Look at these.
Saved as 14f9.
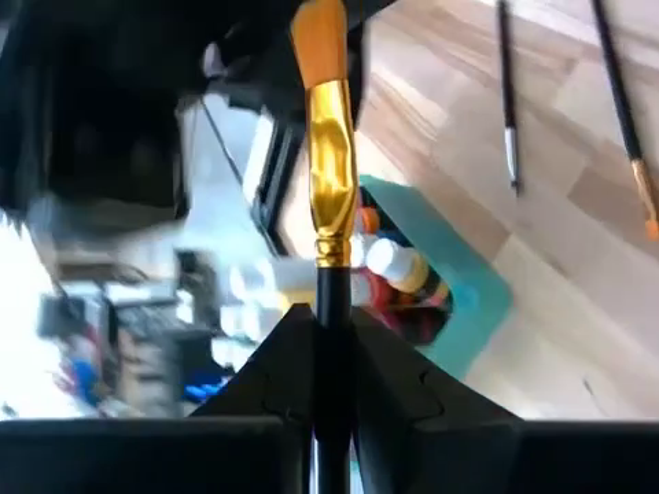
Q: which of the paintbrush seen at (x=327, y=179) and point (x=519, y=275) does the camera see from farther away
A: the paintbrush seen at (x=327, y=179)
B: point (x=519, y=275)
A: B
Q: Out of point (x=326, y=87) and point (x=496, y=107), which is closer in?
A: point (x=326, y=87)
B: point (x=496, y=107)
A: A
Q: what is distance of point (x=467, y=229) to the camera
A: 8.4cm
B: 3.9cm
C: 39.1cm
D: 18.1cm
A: C
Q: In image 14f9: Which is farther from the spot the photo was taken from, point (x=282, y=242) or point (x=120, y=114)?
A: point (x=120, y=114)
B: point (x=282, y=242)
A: B
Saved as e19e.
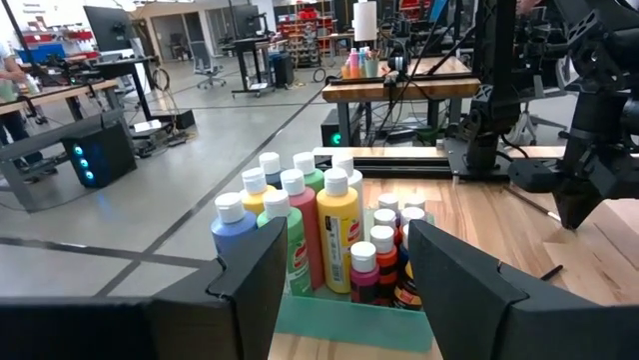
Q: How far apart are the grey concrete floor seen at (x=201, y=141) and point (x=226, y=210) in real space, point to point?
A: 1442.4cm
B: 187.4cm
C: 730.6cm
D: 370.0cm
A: D
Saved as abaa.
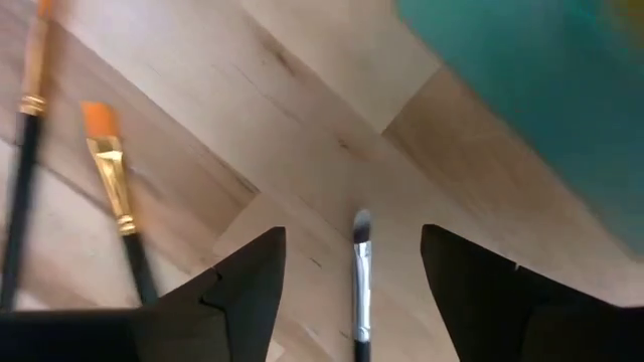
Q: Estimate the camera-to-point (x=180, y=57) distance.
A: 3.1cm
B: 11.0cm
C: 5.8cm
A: B
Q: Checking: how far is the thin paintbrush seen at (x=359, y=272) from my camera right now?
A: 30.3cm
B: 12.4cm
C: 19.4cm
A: B
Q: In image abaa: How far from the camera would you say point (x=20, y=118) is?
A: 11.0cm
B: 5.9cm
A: A
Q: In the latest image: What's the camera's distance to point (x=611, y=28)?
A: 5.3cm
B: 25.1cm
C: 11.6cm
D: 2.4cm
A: C
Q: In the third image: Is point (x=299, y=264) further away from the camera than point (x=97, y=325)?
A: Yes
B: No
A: A
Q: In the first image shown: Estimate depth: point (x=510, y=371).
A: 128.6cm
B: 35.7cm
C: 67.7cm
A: B
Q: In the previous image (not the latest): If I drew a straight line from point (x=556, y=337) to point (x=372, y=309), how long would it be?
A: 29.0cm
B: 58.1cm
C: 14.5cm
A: A
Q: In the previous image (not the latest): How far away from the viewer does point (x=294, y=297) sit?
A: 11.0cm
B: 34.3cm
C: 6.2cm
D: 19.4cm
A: B
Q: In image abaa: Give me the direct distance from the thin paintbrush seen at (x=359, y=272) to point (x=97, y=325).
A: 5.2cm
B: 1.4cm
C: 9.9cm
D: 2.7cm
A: C
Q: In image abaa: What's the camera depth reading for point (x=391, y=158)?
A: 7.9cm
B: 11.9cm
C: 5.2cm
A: B
